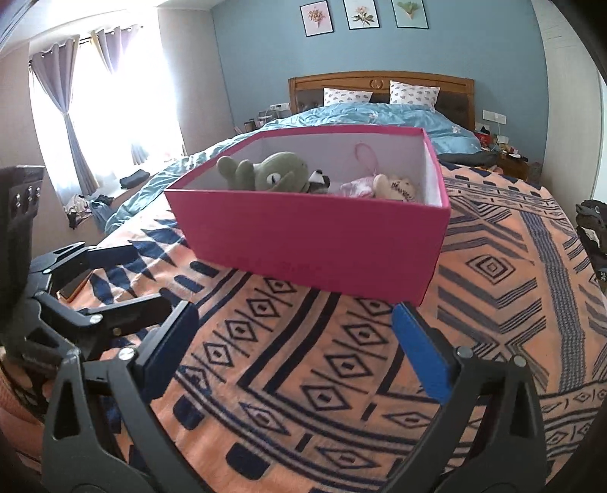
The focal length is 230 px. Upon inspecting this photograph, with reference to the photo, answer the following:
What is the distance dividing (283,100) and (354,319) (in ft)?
8.33

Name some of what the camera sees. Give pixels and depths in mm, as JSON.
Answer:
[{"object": "beige plush bear", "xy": [395, 186], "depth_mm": 284}, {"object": "green plush frog", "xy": [273, 173], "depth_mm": 249}, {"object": "pink pouch", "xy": [357, 188], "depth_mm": 292}, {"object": "pink box", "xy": [315, 243], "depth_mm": 190}]

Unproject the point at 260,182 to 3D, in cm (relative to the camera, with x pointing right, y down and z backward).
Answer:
(-3.8, -6.2, -25.8)

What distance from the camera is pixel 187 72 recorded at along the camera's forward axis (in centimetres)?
189.8

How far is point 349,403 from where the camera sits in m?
0.14

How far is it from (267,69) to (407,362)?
8.912 ft

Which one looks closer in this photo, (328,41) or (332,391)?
(332,391)

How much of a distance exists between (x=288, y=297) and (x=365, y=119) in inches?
58.40

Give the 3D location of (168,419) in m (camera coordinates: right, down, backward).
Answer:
(-0.106, 0.153, -0.129)

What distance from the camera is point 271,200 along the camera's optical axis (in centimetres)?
18.1

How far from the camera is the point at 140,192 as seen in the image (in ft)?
3.20

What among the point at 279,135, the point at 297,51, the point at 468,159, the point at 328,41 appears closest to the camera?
the point at 279,135

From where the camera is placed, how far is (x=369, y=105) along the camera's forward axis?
1466 millimetres

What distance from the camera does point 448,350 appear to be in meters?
0.06

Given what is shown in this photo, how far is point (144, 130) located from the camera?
6.127ft

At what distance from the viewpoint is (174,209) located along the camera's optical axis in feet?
0.83

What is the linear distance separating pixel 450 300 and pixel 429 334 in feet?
0.49

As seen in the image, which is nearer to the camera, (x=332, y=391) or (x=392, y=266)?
(x=332, y=391)
